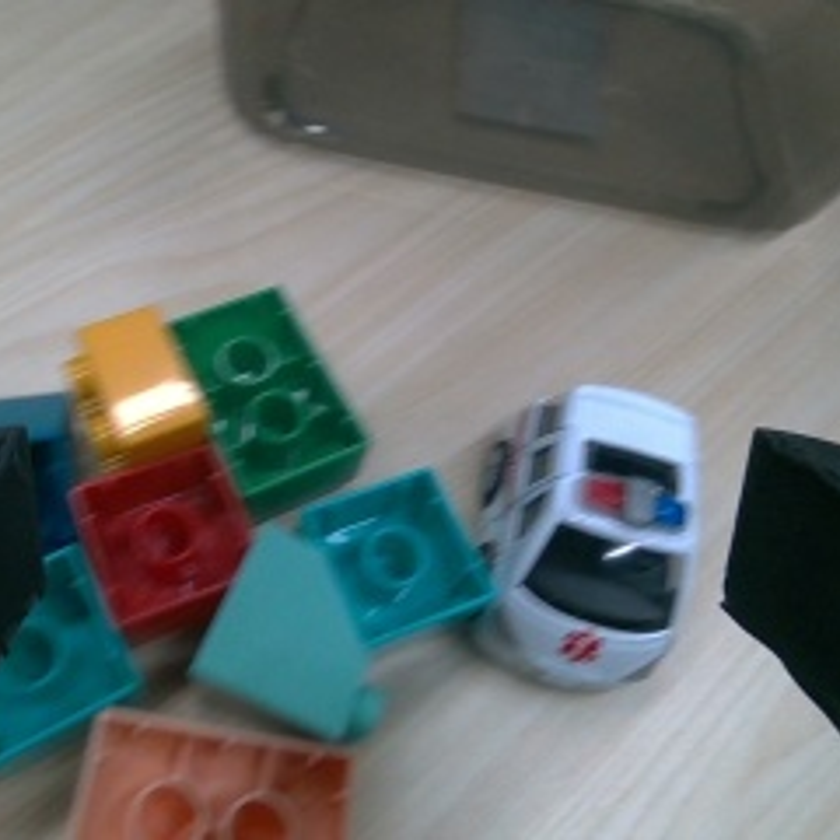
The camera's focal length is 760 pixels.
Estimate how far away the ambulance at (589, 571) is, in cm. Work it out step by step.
True size ~ 6.5 cm
Opposite edges: (589, 386), (589, 687)
Size in pixels = 687 - 386 = 301 px
Distance from the camera = focal length * true size / size in pixels = 760 * 6.5 / 301 = 16.4 cm
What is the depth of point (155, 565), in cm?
15.3
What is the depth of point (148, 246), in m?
0.22
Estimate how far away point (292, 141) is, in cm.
24.6
